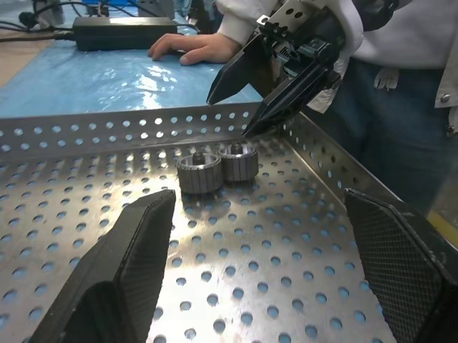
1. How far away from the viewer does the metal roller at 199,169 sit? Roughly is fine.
21 centimeters
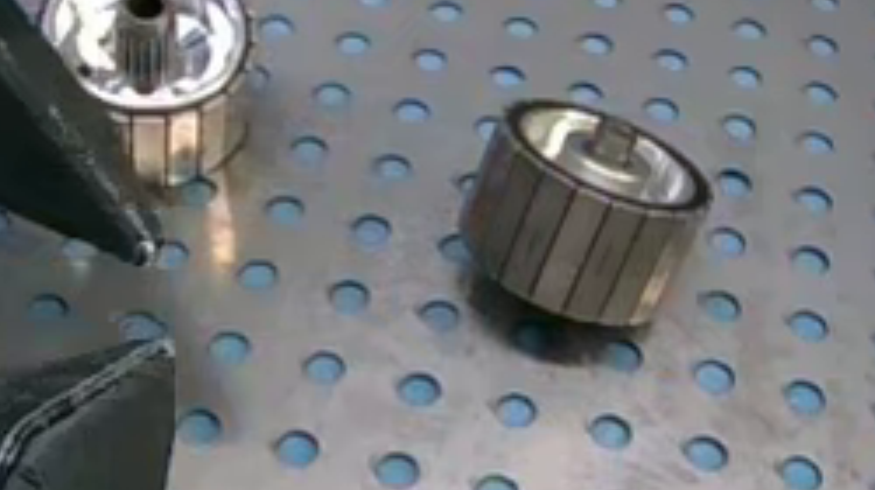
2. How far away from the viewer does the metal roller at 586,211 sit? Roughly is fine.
20 centimeters
